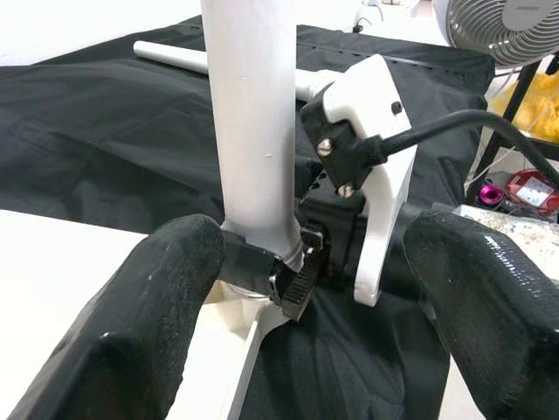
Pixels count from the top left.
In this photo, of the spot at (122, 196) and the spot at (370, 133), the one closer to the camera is the spot at (370, 133).
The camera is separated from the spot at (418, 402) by 18.6 centimeters.
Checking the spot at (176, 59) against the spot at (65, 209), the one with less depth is the spot at (65, 209).
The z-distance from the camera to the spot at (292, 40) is 12.3 centimeters.
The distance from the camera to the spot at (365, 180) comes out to 14.1 centimeters.
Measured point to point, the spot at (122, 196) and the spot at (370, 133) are 23.4 centimeters apart.
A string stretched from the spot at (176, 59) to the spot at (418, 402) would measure 44.4 centimeters.
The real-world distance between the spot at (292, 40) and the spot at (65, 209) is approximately 24.7 centimeters.
